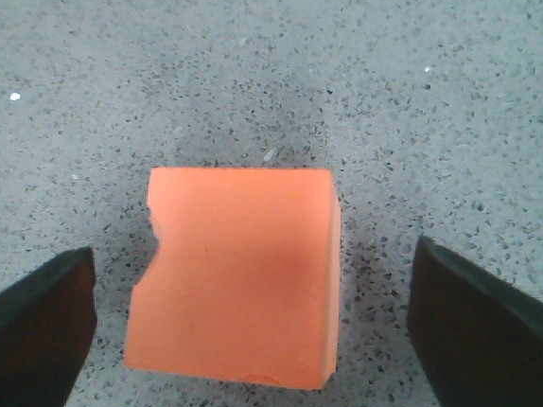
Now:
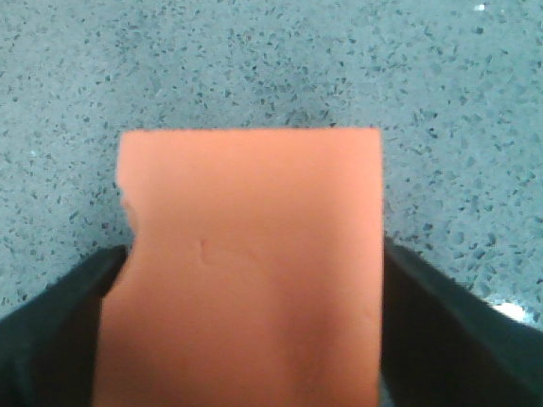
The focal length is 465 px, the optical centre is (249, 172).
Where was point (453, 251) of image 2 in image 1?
[402, 258]
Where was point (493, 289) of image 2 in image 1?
hidden
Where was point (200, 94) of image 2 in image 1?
[209, 131]
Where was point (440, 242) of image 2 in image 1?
[393, 252]
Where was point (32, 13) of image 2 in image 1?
[74, 63]
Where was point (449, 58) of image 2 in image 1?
[404, 108]
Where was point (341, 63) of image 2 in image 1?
[321, 110]
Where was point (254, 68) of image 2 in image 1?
[253, 112]
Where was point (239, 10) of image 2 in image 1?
[241, 65]
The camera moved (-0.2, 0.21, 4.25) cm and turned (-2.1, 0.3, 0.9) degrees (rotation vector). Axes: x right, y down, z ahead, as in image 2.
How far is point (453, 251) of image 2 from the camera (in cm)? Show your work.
Same point in image 1: (402, 258)
Lens distortion: small
Corrected for the turn = (402, 258) rotated by (2.1, -0.3, -0.9) degrees = (400, 238)
Parallax in x = 400 - 453 = -53 px
Pixels from centre = 400 - 249 = 151 px
Depth = (focal length * move right - pixels from centre * move ahead) / parallax = (465 * (-0.2) - 151 * 4.25) / (-53) = (-93 - 641.75) / (-53) = -734.75 / (-53) = 13.9 cm
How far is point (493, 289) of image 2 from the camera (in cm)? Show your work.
Same point in image 1: hidden, so can't triangulate
Depth ~ 13.6 cm
